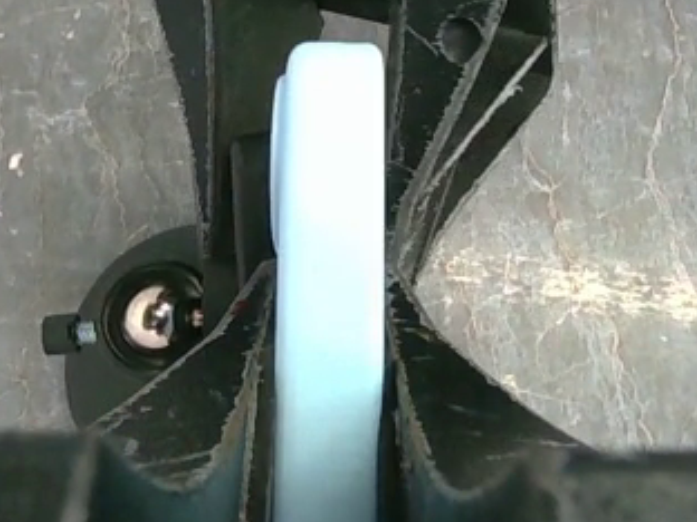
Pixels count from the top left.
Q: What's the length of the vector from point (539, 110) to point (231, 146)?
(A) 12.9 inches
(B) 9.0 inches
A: B
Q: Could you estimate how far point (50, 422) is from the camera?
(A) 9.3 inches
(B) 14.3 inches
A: B
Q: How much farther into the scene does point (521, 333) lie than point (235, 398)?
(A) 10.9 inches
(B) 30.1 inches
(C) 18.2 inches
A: A
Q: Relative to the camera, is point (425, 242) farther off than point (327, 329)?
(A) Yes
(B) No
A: A
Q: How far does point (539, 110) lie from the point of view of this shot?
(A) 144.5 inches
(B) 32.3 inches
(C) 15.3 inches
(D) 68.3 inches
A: C
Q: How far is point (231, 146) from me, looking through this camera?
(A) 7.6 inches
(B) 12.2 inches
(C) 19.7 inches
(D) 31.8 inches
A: A
